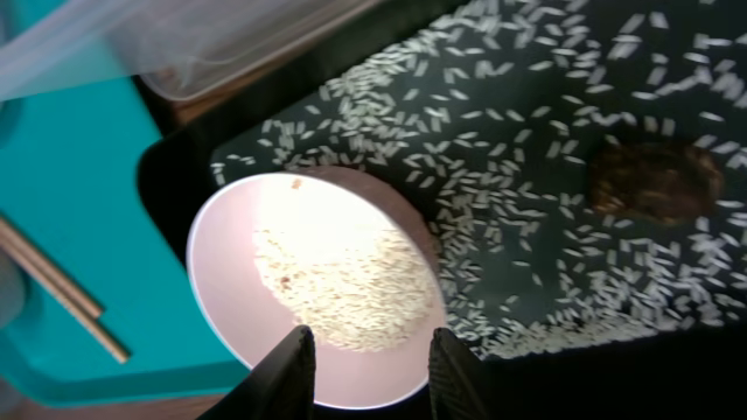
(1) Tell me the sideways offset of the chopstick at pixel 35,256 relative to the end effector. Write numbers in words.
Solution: Left: twenty-five centimetres
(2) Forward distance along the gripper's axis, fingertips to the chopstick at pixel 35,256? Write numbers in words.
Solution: Sixteen centimetres
